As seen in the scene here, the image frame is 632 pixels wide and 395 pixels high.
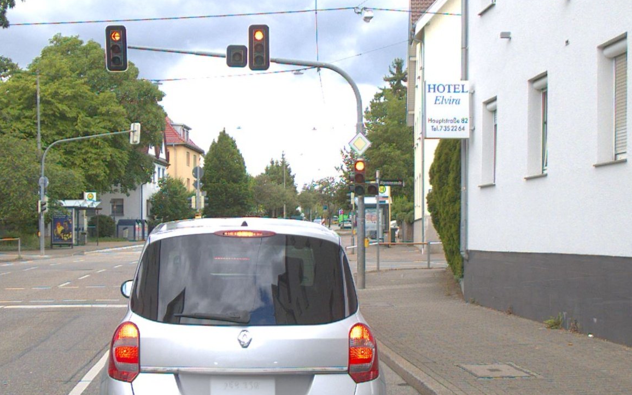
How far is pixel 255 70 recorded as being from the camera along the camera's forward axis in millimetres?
21372

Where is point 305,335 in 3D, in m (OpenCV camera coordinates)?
(-0.05, 0.71, 4.74)

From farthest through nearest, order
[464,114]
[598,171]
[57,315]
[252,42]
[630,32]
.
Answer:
[252,42]
[464,114]
[57,315]
[598,171]
[630,32]

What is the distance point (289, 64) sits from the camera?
21.7 m

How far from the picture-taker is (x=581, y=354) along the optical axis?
9992mm

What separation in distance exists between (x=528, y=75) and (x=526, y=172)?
1417 mm

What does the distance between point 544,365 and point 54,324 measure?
7820 millimetres

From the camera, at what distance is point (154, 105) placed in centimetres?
7110

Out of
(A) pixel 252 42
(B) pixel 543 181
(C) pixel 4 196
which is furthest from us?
(C) pixel 4 196

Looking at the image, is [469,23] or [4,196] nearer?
[469,23]

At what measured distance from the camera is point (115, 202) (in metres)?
72.1

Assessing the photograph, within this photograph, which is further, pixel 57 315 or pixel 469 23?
pixel 469 23

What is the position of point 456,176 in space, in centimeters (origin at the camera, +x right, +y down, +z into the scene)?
(272, -37, 1738)

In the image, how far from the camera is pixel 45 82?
61757 mm

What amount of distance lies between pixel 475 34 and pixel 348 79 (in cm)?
559

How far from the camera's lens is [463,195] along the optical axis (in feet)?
55.5

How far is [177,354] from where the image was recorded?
184 inches

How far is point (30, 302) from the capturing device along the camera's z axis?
59.6 feet

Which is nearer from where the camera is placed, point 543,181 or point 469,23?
point 543,181

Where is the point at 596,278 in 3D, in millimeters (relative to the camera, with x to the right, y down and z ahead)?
(3562, 987, 11494)

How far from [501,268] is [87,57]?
63191mm

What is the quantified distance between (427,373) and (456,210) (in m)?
8.69

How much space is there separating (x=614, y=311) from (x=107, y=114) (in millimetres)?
56305
